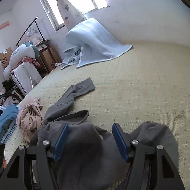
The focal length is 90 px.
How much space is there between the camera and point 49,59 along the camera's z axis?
1284mm

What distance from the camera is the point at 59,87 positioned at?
21.89 inches

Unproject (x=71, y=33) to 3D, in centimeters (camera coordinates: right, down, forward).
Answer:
(-24.7, -69.6, 80.4)

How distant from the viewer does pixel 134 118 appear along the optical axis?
0.761ft

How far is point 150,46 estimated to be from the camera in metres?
0.662

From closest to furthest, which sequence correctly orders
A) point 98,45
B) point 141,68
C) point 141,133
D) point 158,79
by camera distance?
point 141,133 < point 158,79 < point 141,68 < point 98,45

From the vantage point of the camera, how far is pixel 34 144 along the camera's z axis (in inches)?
8.64

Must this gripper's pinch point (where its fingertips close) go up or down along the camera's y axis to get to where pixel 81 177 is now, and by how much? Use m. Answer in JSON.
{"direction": "down", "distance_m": 0.145}

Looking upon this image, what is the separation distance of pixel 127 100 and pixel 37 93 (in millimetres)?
692

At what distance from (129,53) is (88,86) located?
1.548ft

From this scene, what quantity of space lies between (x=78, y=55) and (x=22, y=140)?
2.833 ft

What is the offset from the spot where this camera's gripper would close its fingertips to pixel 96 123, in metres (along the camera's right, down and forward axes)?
(0.010, 0.040, 0.136)

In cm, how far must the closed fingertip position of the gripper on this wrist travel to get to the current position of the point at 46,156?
8.3

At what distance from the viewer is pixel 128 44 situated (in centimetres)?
80.9

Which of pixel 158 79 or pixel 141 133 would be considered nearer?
pixel 141 133

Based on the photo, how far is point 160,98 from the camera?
247mm

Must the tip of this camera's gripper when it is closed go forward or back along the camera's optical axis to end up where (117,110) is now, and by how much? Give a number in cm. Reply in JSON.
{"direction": "forward", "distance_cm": 15.1}

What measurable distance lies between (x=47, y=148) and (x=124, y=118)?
223mm

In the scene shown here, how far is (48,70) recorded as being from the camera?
137.6cm

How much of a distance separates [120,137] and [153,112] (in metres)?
0.201

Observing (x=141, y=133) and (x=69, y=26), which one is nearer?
(x=141, y=133)

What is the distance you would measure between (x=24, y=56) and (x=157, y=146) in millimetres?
1467

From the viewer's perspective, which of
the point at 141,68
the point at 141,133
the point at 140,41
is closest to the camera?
the point at 141,133

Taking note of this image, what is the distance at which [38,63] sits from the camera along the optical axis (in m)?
1.121

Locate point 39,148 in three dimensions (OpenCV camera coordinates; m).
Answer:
(-0.049, 0.046, 0.058)

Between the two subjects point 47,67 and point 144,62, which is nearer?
point 144,62

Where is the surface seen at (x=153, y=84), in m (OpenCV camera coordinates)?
(0.231, -0.046, 0.305)
